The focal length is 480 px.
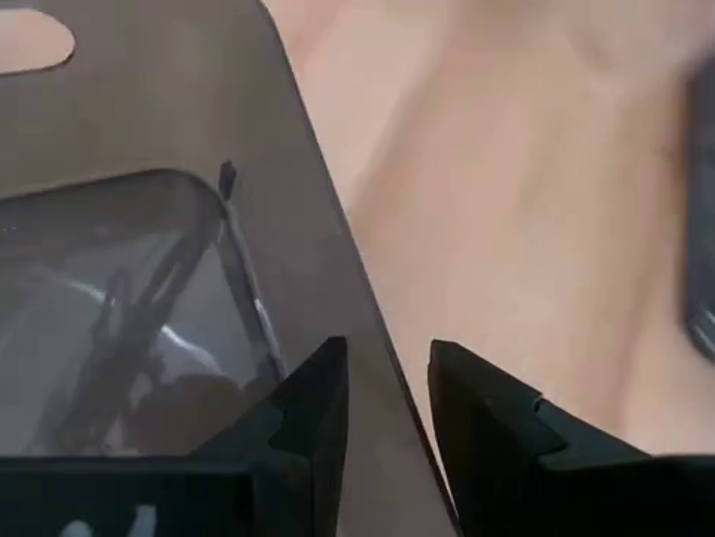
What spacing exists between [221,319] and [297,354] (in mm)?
26

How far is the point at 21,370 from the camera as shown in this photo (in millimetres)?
132

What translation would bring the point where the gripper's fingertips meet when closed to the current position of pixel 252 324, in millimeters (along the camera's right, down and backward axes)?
(-42, -1, -44)

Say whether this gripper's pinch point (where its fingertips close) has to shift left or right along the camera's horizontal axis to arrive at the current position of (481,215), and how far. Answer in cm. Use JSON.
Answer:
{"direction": "right", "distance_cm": 4.4}

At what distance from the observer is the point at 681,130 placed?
25.7cm

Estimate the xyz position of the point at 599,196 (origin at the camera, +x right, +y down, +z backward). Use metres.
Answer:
(0.113, -0.034, -0.227)

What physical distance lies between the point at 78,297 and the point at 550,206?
0.19m

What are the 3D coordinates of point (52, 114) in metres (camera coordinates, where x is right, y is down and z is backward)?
(-0.098, -0.049, -0.152)

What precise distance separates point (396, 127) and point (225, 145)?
0.08m

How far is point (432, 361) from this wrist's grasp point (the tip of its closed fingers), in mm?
10

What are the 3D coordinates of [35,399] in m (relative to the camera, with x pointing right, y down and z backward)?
(-0.090, 0.036, -0.131)

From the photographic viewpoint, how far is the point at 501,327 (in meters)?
0.19

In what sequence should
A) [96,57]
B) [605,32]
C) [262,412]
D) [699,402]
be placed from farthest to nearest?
[605,32], [699,402], [96,57], [262,412]

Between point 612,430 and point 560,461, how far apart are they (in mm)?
164

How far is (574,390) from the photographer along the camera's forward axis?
0.639ft

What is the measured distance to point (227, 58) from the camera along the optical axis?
174mm

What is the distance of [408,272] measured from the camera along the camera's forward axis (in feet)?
0.61

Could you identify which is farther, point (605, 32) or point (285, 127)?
point (605, 32)

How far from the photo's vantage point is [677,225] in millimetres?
237

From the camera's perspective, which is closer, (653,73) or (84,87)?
(84,87)

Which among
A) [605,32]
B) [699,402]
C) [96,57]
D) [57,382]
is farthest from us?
[605,32]

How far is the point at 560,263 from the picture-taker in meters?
0.21

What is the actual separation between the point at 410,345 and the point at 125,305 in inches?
3.86

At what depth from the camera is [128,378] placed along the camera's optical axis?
5.49 inches

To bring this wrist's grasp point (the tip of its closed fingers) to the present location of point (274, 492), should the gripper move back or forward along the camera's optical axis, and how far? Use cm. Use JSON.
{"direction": "back", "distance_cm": 7.0}

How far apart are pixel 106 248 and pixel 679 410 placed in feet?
0.77

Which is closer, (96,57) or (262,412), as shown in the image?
(262,412)
